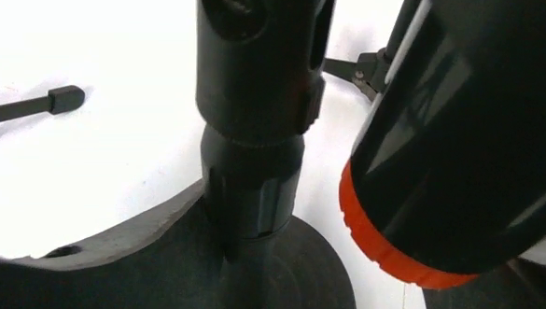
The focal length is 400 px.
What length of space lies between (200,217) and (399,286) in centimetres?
15.1

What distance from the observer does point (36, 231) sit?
0.736 feet

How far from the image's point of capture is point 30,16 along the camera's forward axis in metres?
0.323

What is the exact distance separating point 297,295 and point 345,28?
0.242 m

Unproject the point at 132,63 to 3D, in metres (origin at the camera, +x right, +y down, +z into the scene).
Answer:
(-0.101, -0.067, 0.302)

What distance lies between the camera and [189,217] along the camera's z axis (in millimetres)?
103

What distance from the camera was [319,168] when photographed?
0.260m

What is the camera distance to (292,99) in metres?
0.071

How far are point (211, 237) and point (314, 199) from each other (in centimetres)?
13.3

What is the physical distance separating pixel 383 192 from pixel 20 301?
51 mm

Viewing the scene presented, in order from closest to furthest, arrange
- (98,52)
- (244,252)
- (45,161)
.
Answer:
(244,252)
(45,161)
(98,52)

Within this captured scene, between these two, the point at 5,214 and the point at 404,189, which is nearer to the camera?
the point at 404,189

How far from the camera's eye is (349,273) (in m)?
0.221

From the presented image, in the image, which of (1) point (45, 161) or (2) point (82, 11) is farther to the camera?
(2) point (82, 11)

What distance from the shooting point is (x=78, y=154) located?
253 mm

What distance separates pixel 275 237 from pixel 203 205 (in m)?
0.023

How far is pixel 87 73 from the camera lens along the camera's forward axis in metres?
0.292

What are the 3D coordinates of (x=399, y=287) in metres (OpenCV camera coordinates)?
(0.070, 0.073, 0.219)

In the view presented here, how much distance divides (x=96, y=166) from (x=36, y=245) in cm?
5.2

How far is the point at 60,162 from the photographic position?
0.819ft

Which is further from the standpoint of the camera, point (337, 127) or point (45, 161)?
point (337, 127)

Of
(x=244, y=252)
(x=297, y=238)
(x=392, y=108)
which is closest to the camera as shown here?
(x=392, y=108)

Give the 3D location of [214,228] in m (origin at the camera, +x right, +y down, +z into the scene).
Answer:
(-0.016, 0.021, 0.120)
